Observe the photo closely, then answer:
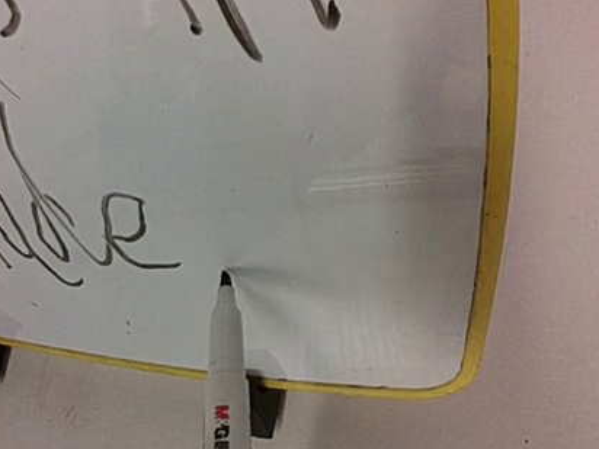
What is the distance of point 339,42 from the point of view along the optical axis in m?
0.087

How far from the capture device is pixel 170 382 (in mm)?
210

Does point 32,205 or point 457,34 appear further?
point 32,205

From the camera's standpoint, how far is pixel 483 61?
8.3 centimetres

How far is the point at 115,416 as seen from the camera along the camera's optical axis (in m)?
0.208

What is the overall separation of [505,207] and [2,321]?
0.212 metres

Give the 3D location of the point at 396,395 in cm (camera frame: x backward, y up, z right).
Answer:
(-16.8, -6.0, 3.5)

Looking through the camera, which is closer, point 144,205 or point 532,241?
point 144,205

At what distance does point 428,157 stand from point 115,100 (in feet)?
0.225

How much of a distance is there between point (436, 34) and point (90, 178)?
9.2 cm

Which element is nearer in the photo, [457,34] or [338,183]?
[457,34]

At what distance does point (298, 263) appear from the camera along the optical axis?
13.1 cm

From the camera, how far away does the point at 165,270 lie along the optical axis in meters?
0.145

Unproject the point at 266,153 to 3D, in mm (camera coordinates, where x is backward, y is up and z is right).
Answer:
(-108, 15, -7)

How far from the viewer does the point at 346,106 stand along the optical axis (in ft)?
0.315

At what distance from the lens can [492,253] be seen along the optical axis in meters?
0.114

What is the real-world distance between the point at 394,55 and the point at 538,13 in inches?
8.57

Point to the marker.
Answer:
[224,378]
